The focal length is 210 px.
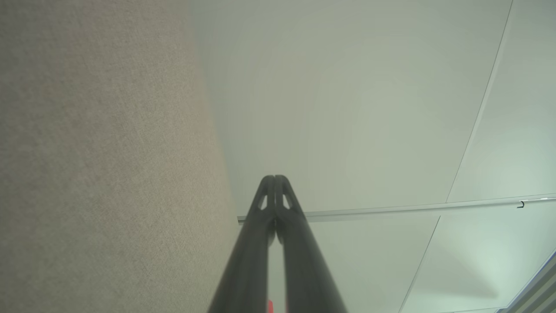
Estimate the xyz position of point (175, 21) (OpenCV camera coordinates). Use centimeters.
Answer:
(-14.8, -20.9, 29.9)

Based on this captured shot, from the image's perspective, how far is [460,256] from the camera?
101.8 cm

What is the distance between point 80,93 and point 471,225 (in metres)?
1.314

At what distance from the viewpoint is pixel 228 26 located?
63.3 centimetres

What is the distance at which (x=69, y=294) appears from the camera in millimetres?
130

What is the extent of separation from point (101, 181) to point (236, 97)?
2.060ft

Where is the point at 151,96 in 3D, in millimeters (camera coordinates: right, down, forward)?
(-135, -75, 223)

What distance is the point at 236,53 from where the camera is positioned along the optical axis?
66.9 centimetres

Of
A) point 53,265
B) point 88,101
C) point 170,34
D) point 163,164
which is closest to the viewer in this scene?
point 53,265

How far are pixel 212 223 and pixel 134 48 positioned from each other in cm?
26.4

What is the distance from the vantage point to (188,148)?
0.974 feet

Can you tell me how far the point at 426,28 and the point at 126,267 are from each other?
0.896 metres

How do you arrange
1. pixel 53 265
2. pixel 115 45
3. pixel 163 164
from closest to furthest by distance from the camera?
1. pixel 53 265
2. pixel 115 45
3. pixel 163 164

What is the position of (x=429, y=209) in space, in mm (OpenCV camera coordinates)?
(649, 186, 904)

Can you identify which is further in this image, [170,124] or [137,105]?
[170,124]

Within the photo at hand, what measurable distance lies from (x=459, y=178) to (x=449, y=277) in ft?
2.121

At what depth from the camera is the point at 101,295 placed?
0.153m

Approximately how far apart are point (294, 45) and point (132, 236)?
2.203ft

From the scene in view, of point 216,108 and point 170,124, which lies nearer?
point 170,124

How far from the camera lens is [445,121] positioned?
0.724 meters

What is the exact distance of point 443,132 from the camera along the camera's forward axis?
0.741 meters

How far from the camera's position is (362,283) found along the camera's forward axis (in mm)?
1203

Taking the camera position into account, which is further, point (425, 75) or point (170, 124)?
point (425, 75)
